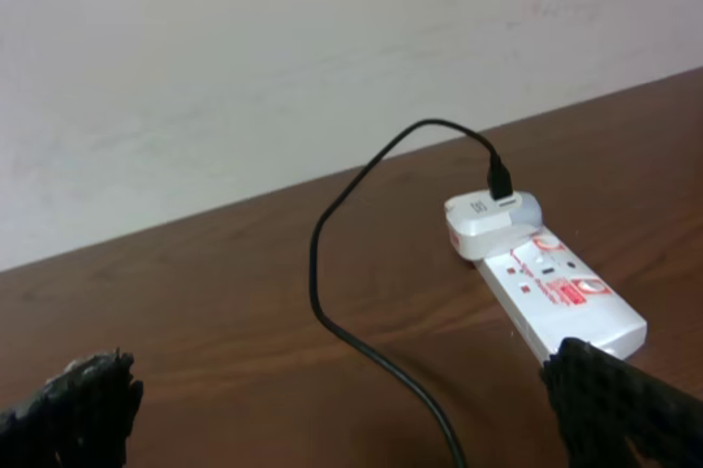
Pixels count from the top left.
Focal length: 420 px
tool tip to the white adapter seen at (560, 303) = 0.23 m
